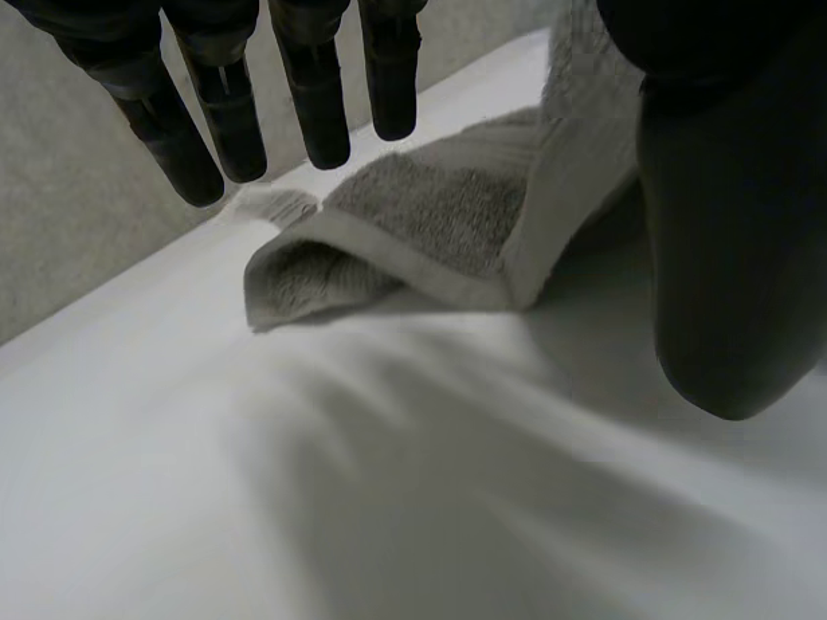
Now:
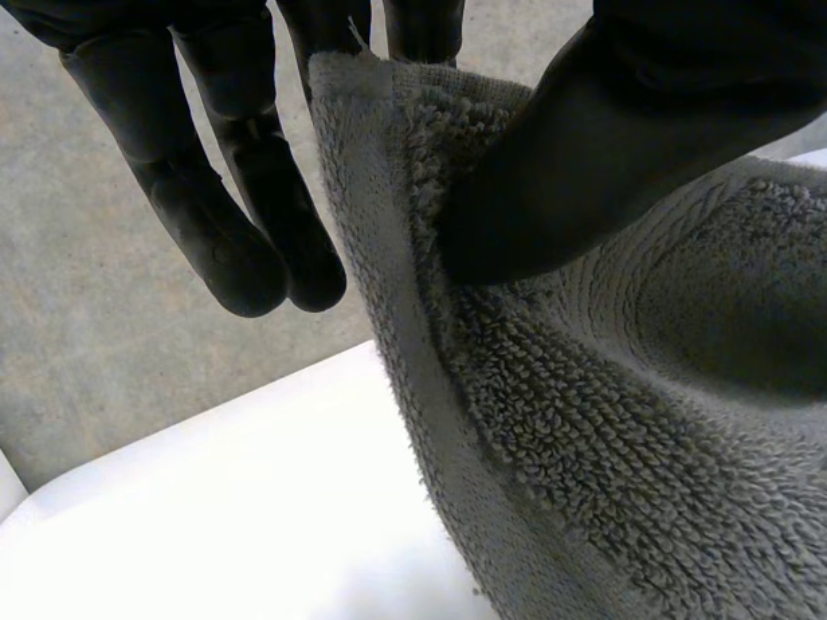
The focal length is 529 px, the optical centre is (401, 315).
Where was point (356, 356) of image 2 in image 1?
[97, 298]
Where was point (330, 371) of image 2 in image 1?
[68, 320]
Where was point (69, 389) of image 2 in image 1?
out of view
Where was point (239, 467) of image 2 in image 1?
out of view
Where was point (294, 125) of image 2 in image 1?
out of view
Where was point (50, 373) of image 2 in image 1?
out of view
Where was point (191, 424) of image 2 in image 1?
out of view
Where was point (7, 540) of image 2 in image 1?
out of view
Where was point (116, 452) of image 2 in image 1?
out of view
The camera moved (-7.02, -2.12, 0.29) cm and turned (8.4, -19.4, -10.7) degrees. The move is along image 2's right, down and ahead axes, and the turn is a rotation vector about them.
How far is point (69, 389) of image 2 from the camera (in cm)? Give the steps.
Match in image 1: out of view, so can't triangulate
Depth by eye ≈ 64.5 cm
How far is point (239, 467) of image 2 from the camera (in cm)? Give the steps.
Match in image 1: out of view, so can't triangulate
Depth by eye ≈ 50.2 cm
